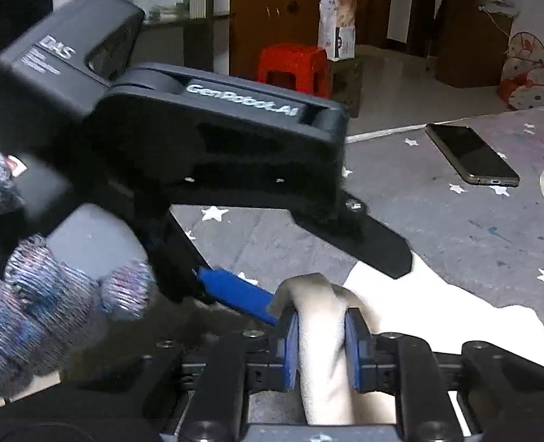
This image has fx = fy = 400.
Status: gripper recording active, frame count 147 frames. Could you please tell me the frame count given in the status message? 147 frames
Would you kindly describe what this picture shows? A black gripper pinches a fold of white cloth on a grey surface patterned with white stars, with a dark phone lying nearby and a red stool in the background.
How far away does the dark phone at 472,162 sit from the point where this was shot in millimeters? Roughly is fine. 431
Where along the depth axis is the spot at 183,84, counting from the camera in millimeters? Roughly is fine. 119
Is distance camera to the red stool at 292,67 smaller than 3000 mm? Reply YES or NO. YES
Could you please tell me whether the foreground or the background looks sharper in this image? The foreground, including the gripper and the fabric it holds, looks sharper than the somewhat soft background.
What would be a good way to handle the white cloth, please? Pinch a fold and lift gently.
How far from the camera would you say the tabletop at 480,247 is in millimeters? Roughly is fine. 309
